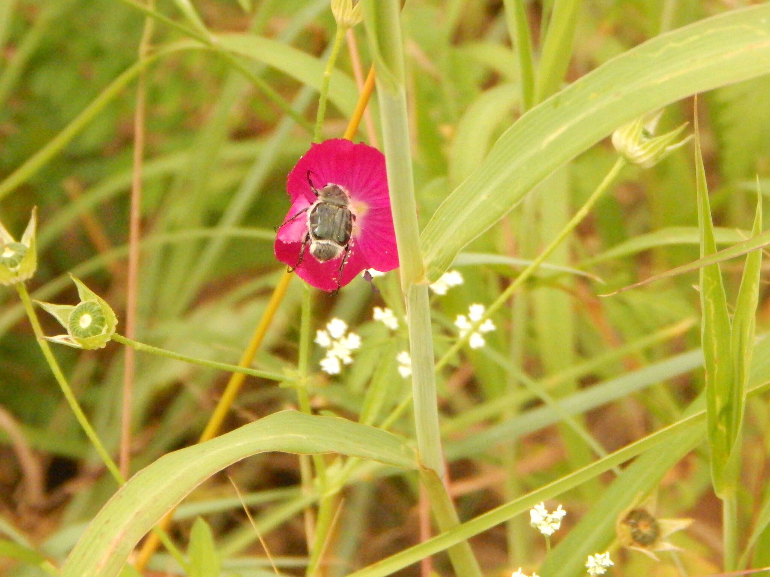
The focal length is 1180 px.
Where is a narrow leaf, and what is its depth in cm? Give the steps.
Position in the image: (713, 337)
Endpoints: (698, 127), (722, 491)
Size in the image = sqrt((722 - 698)**2 + (491 - 127)**2) = 365 px
Actual size ~ 5.2 cm
Depth = focal length * actual size / size in the image = 1180 * 5.2 / 365 = 16.8 cm
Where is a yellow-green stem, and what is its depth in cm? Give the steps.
Position in the image: (66, 387)
Endpoints: (15, 285), (118, 484)
Size in the image = sqrt((118 - 15)**2 + (484 - 285)**2) = 224 px
Actual size ~ 3.4 cm
Depth = focal length * actual size / size in the image = 1180 * 3.4 / 224 = 17.9 cm
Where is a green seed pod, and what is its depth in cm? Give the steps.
Position in the image: (84, 320)
Endpoints: (38, 302), (114, 332)
Size in the image = sqrt((114 - 38)**2 + (332 - 302)**2) = 82 px
Actual size ~ 1.1 cm
Depth = focal length * actual size / size in the image = 1180 * 1.1 / 82 = 15.8 cm
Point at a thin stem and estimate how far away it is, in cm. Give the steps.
Position in the image: (252, 346)
Endpoints: (140, 569), (371, 73)
Size in the image = sqrt((371 - 140)**2 + (569 - 73)**2) = 547 px
Actual size ~ 9.8 cm
Depth = focal length * actual size / size in the image = 1180 * 9.8 / 547 = 21.1 cm
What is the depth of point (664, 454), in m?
0.186
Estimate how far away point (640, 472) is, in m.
0.187
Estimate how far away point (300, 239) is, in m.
0.189
